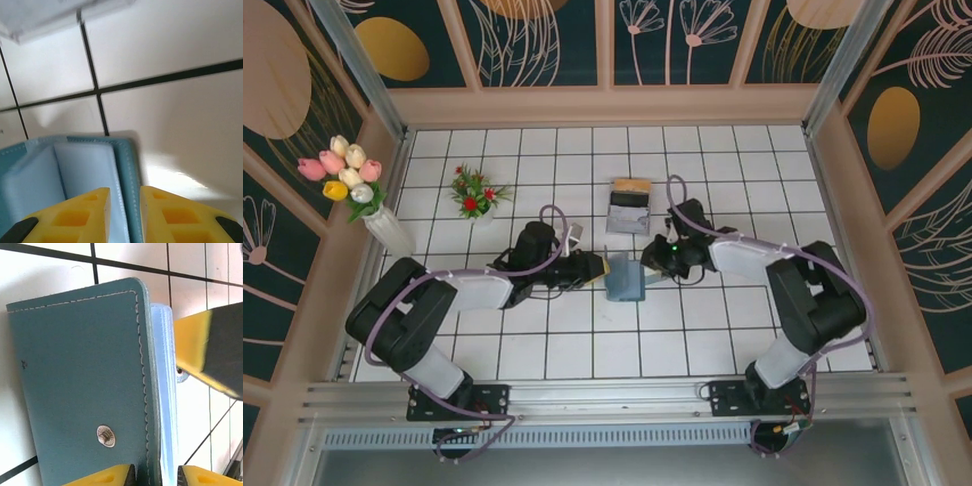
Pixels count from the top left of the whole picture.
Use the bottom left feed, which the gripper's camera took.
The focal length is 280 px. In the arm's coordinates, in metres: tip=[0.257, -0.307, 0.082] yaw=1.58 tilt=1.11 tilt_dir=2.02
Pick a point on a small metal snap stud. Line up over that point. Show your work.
Small metal snap stud: pixel (105, 434)
Where the gripper would land: (145, 475)
Gap right in the picture ~ -0.001 m
Gap up in the picture ~ 0.012 m
Picture right, in the arm's axes = (cos(yaw), sin(yaw)) = (cos(1.58), sin(1.58)) = (-0.009, 1.000)
Picture up, in the arm's axes = (-sin(yaw), cos(yaw)) = (-1.000, -0.009)
Move = gap right * picture right + gap up * picture up = -0.001 * (-0.009, 1.000) + 0.012 * (-1.000, -0.009) = (-0.012, -0.001) m
New position = tip + move = (0.257, -0.307) + (-0.012, -0.001) = (0.245, -0.308) m
Distance to move = sqrt((-0.012)**2 + (-0.001)**2) = 0.012 m
Lined up before the move (within 0.02 m)? 0.012 < 0.02, so yes
